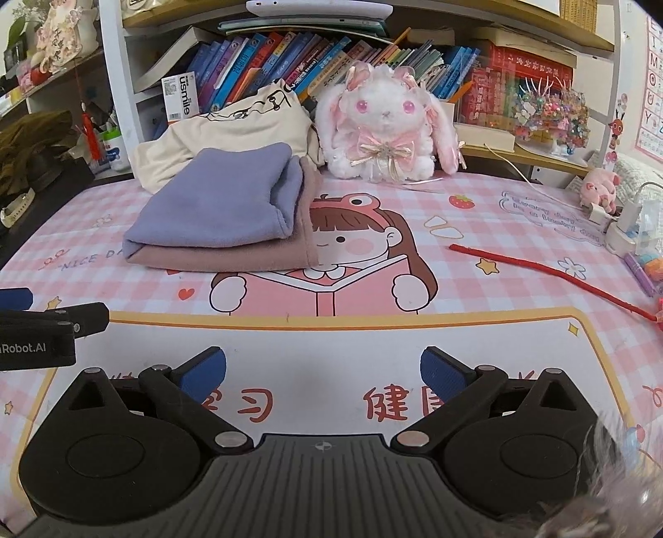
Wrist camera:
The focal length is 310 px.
Which is further off, the point at (517, 56) or the red pipe cleaner seen at (551, 272)?
The point at (517, 56).
Which is further off, the point at (224, 407) or the point at (477, 163)?
The point at (477, 163).
Which is further off, the point at (354, 385) or the point at (405, 160)?
The point at (405, 160).
Which is further off, the point at (344, 52) or the point at (243, 347)?
The point at (344, 52).
